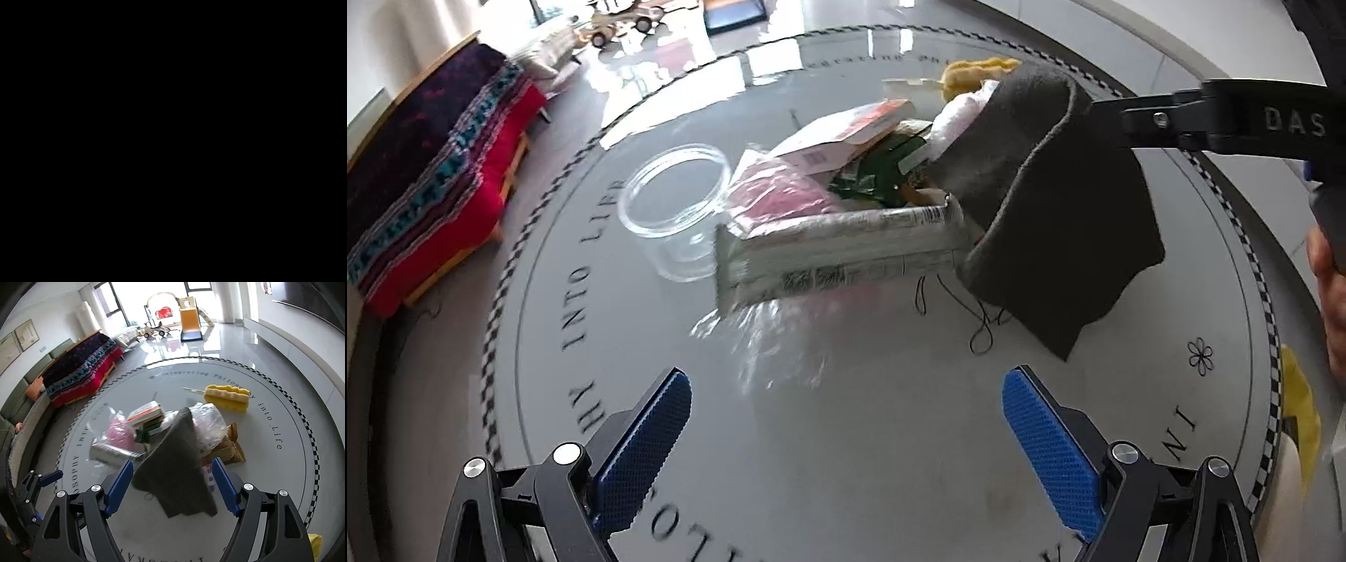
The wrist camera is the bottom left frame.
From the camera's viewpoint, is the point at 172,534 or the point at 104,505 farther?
the point at 172,534

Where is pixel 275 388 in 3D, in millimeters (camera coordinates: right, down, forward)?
(305, -115, 292)

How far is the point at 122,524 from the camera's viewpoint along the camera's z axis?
0.19m

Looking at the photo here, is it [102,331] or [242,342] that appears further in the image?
[102,331]

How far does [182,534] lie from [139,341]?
9.679 ft

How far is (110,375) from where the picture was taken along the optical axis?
159.4 cm

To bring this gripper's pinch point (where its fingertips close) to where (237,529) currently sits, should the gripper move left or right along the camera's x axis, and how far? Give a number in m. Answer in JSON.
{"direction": "right", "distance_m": 0.030}

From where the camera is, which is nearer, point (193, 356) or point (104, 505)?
point (104, 505)

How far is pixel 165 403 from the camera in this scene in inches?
13.55

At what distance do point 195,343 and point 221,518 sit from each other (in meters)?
2.05

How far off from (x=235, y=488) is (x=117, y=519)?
0.23 metres

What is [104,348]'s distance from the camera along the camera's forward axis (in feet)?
4.37

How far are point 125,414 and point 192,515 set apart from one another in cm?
29.9

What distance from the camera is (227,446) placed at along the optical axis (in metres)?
0.19

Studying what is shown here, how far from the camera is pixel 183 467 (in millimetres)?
135

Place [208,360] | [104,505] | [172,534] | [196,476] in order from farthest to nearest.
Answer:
1. [208,360]
2. [172,534]
3. [196,476]
4. [104,505]

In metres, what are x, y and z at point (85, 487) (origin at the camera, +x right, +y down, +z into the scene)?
(-0.212, 0.146, 0.246)

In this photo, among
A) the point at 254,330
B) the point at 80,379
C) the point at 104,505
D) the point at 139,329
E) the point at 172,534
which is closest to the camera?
the point at 104,505

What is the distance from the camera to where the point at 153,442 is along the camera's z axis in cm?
23.2

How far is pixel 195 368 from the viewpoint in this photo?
419mm

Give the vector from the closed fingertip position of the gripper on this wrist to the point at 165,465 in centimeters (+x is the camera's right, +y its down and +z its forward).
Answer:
(-0.8, 0.4, 0.9)

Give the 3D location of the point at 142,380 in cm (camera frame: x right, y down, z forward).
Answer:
(-10.7, -16.8, 44.4)

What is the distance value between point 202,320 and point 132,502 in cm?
320.9

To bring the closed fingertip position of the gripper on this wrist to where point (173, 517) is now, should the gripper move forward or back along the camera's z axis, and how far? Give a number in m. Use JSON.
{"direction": "forward", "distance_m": 0.055}

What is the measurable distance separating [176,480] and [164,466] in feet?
0.07

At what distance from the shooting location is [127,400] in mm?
393

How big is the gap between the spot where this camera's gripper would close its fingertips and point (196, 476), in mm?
30
